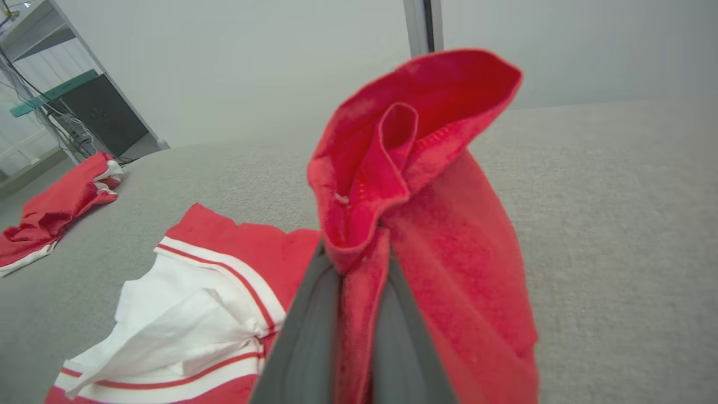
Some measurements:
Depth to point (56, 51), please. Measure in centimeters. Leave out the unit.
226.0
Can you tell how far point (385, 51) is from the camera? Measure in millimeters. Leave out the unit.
576
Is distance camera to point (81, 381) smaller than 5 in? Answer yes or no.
no
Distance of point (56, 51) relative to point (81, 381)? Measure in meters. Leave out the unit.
3.539
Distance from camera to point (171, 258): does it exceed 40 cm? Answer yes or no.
no
